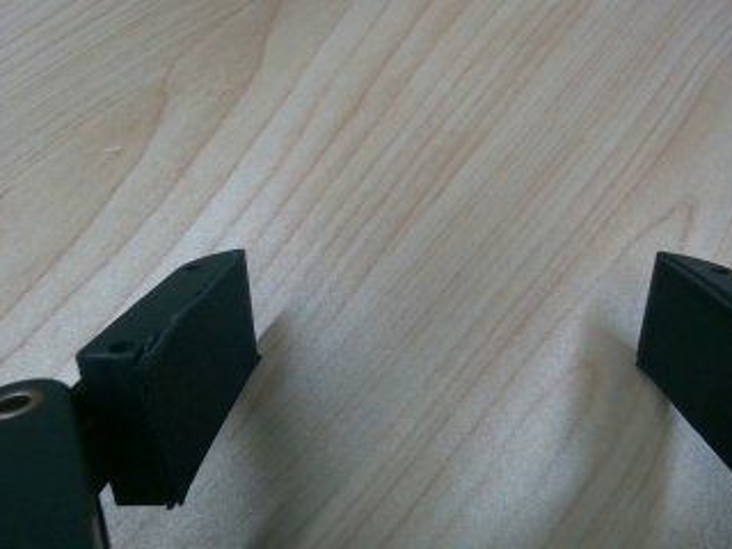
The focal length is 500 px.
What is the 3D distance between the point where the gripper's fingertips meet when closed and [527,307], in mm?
18

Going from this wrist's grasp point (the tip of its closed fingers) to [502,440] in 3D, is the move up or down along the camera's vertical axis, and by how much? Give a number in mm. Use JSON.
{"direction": "down", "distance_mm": 24}

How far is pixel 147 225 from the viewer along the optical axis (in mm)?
120

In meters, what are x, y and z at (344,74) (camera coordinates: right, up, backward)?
(-0.006, 0.055, -0.137)

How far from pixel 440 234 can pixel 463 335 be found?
0.081 feet

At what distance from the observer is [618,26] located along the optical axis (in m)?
0.14

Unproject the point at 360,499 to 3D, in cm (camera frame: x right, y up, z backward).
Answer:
(-0.1, -4.1, -9.0)

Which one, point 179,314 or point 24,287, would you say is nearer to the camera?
point 179,314

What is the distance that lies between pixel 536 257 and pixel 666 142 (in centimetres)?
5.0

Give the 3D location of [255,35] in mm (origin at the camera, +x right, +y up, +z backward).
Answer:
(-32, 69, -147)

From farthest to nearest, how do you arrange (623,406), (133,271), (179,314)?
(133,271)
(623,406)
(179,314)

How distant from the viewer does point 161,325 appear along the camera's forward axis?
6.7 centimetres

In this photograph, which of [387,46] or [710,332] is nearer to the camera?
[710,332]

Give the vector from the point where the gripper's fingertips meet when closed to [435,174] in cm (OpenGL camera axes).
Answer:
(-0.2, 3.2, -0.8)

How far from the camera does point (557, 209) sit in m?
0.11

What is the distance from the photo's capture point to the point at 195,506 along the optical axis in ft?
0.30

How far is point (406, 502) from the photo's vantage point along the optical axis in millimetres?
89

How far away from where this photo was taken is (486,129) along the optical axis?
0.13 metres

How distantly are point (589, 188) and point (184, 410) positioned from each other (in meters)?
0.10

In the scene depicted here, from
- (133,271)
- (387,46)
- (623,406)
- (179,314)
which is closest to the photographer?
(179,314)

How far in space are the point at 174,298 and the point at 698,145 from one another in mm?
126

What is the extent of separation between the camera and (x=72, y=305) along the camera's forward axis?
11.3 centimetres

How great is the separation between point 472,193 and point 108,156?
0.301 feet

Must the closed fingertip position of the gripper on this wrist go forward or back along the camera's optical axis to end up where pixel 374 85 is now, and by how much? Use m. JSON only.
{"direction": "forward", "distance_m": 0.023}

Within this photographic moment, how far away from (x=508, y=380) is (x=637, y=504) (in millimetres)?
31

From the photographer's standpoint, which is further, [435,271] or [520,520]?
[435,271]

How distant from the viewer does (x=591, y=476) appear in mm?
88
